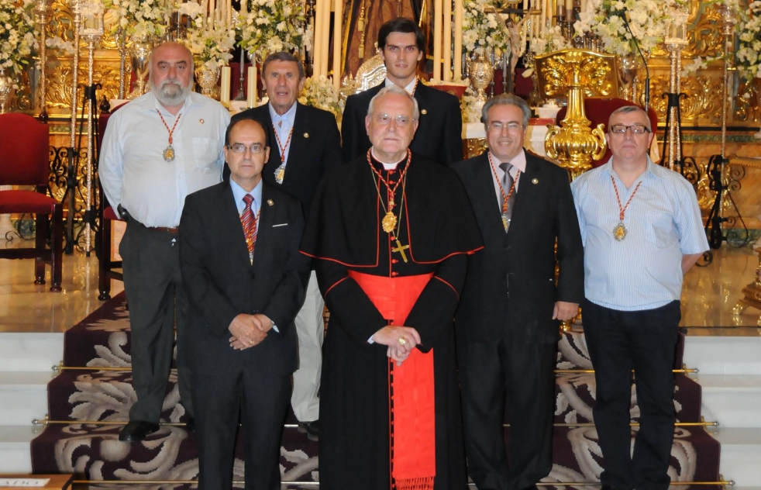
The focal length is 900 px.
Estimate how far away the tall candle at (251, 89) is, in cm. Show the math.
Endpoints: (252, 66), (252, 107)
Real size ≈ 29.1 cm
Size in the image = 107 − 66 = 41 px
Depth = focal length × real size / size in the image = 900 × 29.1 / 41 = 638.8 cm
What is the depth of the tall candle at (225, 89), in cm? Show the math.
Endpoints: (225, 66), (224, 106)
Real size ≈ 29.8 cm
Size in the image = √((225 − 224)² + (106 − 66)²) = 40 px
Depth = focal length × real size / size in the image = 900 × 29.8 / 40 = 670.5 cm
